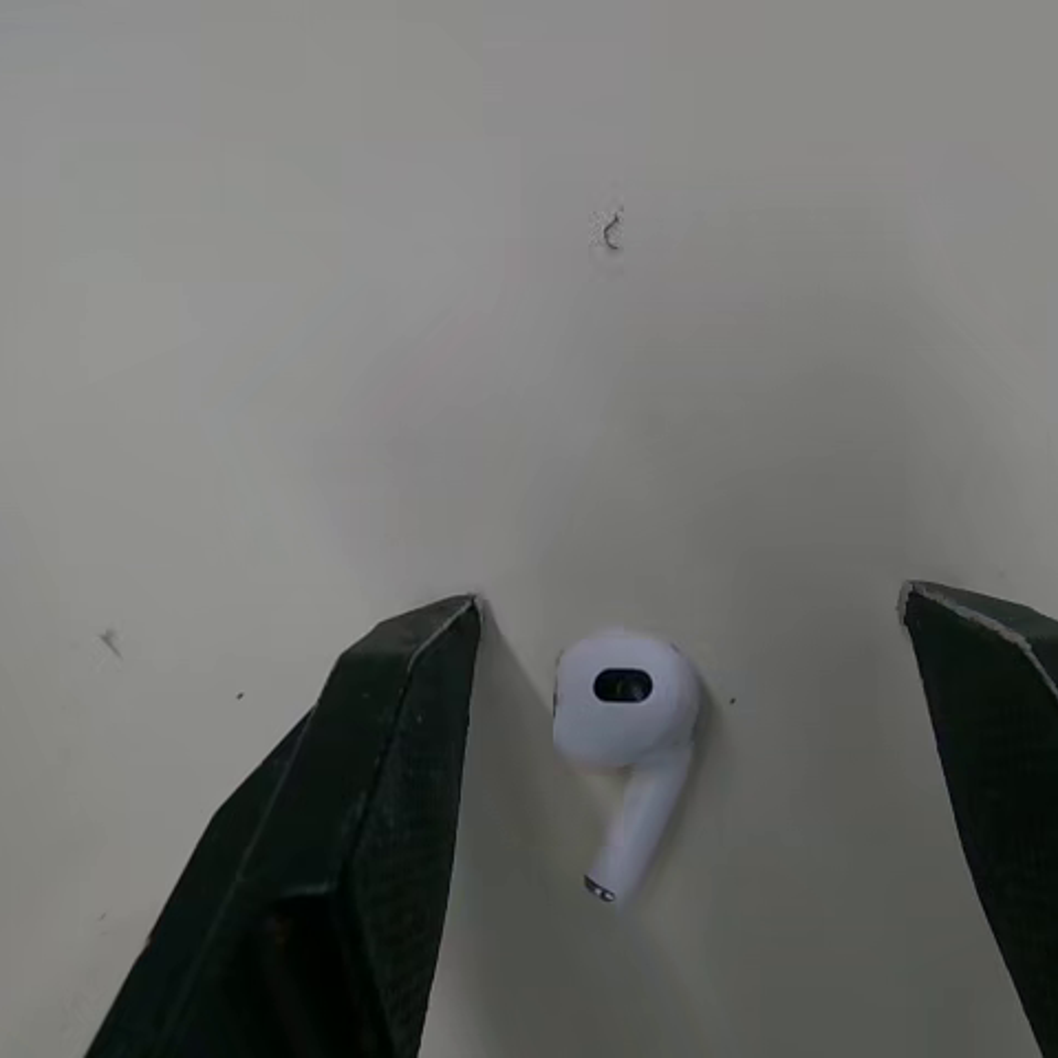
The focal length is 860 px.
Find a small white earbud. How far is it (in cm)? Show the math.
Location: (624, 715)
Edge pixels: (599, 895), (637, 633)
Span in pixels = sqrt((637 - 599)^2 + (895 - 633)^2) = 265 px
Actual span ≈ 3.2 cm
Distance = focal length * actual span / span in pixels = 860 * 3.2 / 265 = 10.4 cm
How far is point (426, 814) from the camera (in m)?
0.08
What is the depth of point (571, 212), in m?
0.11
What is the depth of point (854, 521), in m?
0.11
